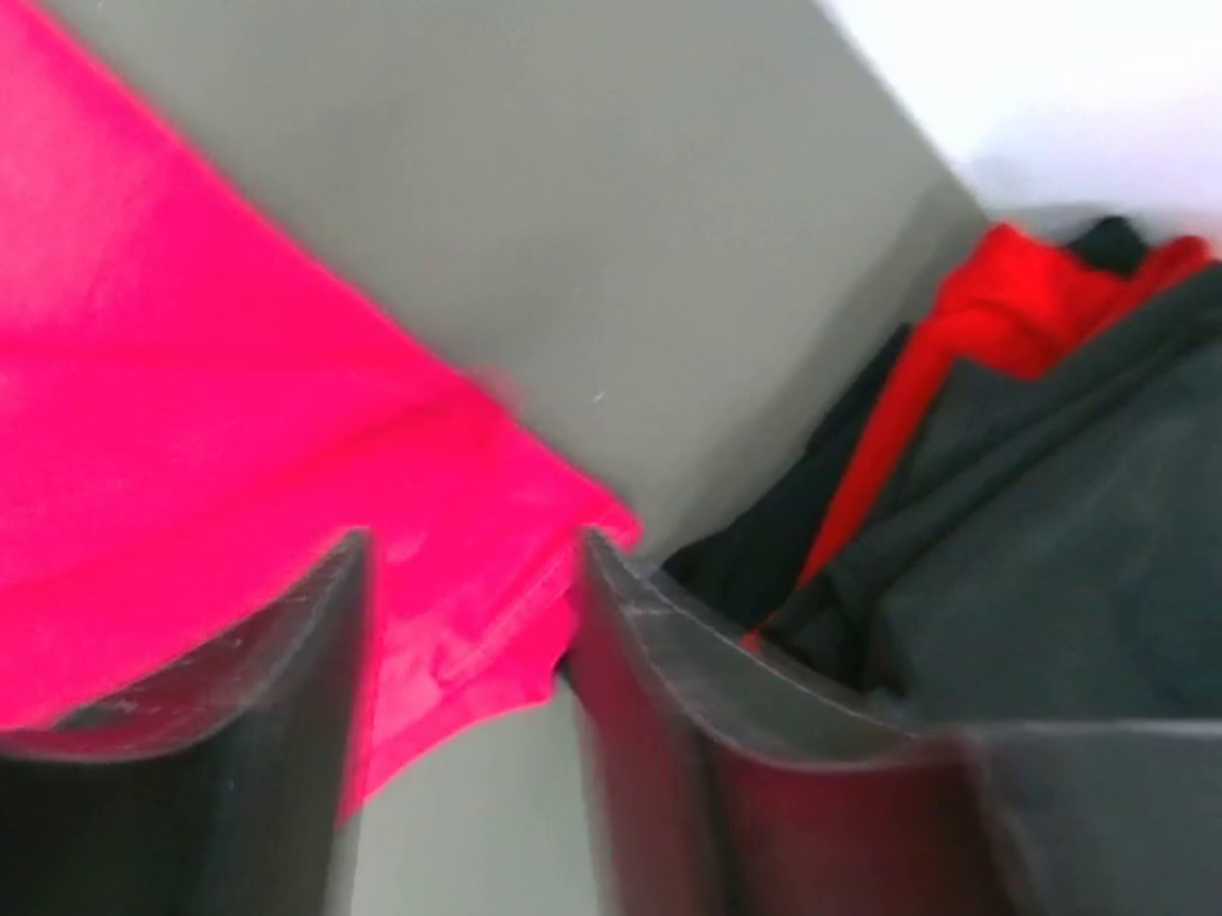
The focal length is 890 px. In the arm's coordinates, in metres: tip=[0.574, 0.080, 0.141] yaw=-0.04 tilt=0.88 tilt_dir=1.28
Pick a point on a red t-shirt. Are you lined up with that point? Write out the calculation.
Red t-shirt: at (112, 393)
Where the gripper would land if lowered straight down: (367, 483)
Error right in the image ≈ -0.068 m
Error up in the image ≈ 0.024 m
Image right, in the arm's axes = (cos(yaw), sin(yaw)) = (cos(-0.04), sin(-0.04)) = (0.999, -0.040)
Image up, in the arm's axes = (-sin(yaw), cos(yaw)) = (0.040, 0.999)
Move = error right × image right + error up × image up = -0.068 × (0.999, -0.040) + 0.024 × (0.040, 0.999) = (-0.067, 0.027) m
Goal = tip + move = (0.574, 0.080) + (-0.067, 0.027) = (0.507, 0.107) m
Distance to move = √((-0.067)² + 0.027²) = 0.072 m
Lined up (within 0.02 m)? 0.072 ≥ 0.02, so no
